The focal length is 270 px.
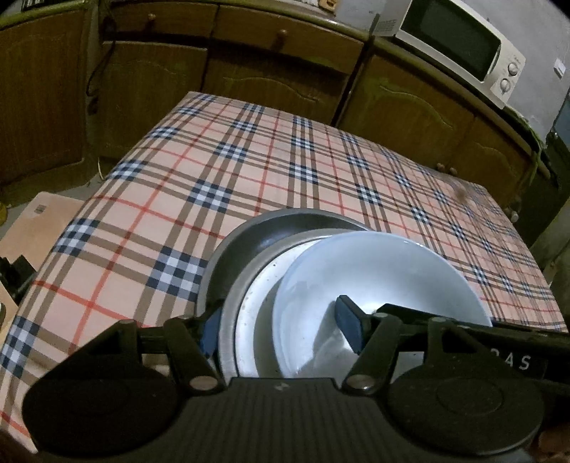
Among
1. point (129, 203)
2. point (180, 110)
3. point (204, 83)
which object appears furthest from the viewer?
point (204, 83)

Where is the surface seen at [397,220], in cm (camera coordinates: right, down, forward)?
(16.0, -3.0, 35.4)

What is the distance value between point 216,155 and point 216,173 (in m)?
0.04

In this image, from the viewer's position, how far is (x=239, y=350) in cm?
10.5

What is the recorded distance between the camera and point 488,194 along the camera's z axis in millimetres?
677

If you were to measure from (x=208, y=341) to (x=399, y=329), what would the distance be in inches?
3.03

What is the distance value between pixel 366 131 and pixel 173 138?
1.833 ft

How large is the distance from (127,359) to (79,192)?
1.01 m

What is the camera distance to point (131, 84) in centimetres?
59.2

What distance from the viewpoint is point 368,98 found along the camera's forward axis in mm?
616

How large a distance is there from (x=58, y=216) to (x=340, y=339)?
44.1cm

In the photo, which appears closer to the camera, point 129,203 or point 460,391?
point 460,391

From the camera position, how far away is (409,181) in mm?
476

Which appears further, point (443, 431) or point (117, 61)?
point (117, 61)

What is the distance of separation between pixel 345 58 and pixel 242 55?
0.26m

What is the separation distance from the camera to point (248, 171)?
316 millimetres

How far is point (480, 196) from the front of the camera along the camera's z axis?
0.65 m

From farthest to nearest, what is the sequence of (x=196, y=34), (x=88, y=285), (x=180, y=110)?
(x=196, y=34) > (x=180, y=110) > (x=88, y=285)

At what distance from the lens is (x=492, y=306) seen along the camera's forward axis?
29.2cm

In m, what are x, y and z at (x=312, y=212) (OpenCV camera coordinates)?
(0.026, -0.028, 0.246)

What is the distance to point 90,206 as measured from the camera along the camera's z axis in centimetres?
19.2

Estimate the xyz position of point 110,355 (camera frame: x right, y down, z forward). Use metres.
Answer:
(-0.052, 0.034, 0.063)

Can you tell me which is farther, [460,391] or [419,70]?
[419,70]
